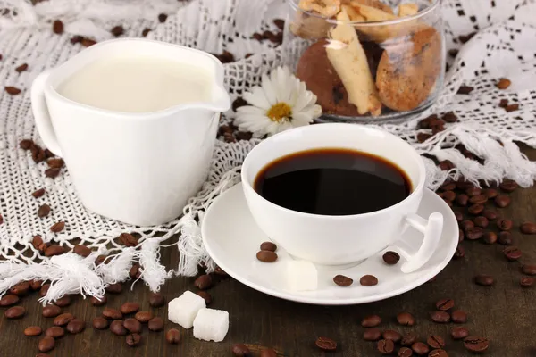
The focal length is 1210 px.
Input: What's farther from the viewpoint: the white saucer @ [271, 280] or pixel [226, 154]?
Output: pixel [226, 154]
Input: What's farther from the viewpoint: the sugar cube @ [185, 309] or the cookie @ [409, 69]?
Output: cookie
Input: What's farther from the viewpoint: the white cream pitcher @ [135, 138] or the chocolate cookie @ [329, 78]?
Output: chocolate cookie
